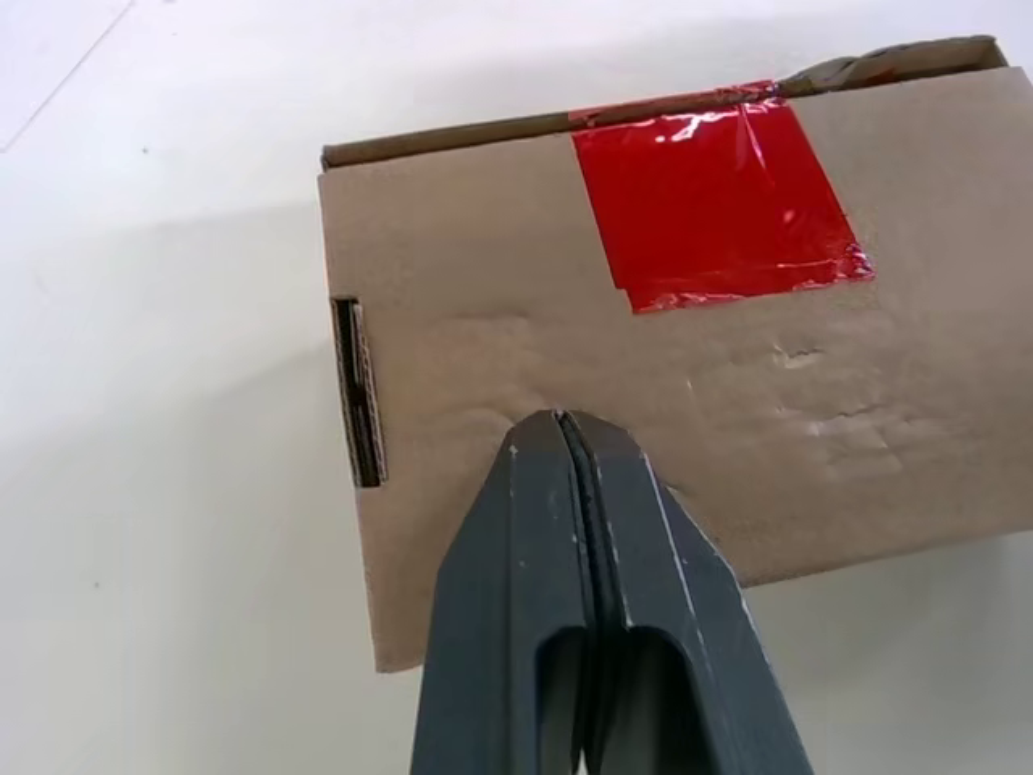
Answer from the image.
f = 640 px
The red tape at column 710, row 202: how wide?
4.5 centimetres

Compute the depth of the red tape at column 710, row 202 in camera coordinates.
11.8 centimetres

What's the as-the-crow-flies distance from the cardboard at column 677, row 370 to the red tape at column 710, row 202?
3.5 centimetres

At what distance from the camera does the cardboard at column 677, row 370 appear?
10.6 centimetres

